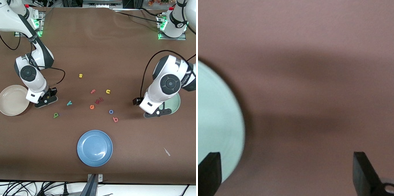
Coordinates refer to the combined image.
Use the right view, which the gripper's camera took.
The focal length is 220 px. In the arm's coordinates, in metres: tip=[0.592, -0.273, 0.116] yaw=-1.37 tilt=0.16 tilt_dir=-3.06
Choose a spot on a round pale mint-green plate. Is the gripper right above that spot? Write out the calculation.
Round pale mint-green plate: at (202, 81)
Where the gripper would land: (295, 96)
Offset right in the picture ≈ -0.113 m
Offset up in the picture ≈ 0.024 m
Picture right, in the arm's axes = (cos(yaw), sin(yaw)) = (cos(-1.37), sin(-1.37)) = (0.199, -0.980)
Picture up, in the arm's axes = (-sin(yaw), cos(yaw)) = (0.980, 0.199)
Move = offset right * picture right + offset up * picture up = -0.113 * (0.199, -0.980) + 0.024 * (0.980, 0.199) = (0.001, 0.116) m
New position = tip + move = (0.592, -0.273) + (0.001, 0.116) = (0.593, -0.157) m
Distance to move = sqrt(0.001^2 + 0.116^2) = 0.116 m
Lined up (within 0.02 m)? 0.116 >= 0.02, so no
